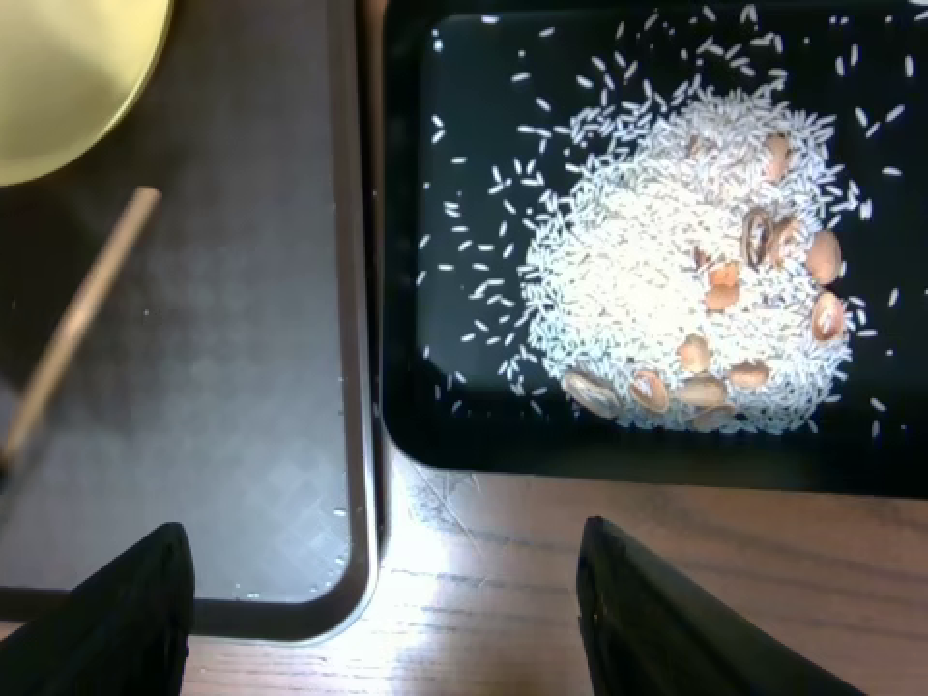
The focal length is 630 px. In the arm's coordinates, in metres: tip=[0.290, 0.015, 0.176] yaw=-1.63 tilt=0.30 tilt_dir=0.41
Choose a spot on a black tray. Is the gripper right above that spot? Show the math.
Black tray: pixel (927, 232)
Going straight down, the gripper lands at: (433, 356)
Error right in the picture ≈ 0.186 m
Error up in the picture ≈ 0.055 m
Picture right, in the arm's axes = (cos(yaw), sin(yaw)) = (cos(-1.63), sin(-1.63)) = (-0.059, -0.998)
Picture up, in the arm's axes = (-sin(yaw), cos(yaw)) = (0.998, -0.059)
Move = error right × picture right + error up × picture up = 0.186 × (-0.059, -0.998) + 0.055 × (0.998, -0.059) = (0.044, -0.189) m
Target = tip + move = (0.290, 0.015) + (0.044, -0.189) = (0.334, -0.174) m
Distance to move = √(0.044² + (-0.189)²) = 0.194 m
Lined up (within 0.02 m)? 0.194 ≥ 0.02, so no
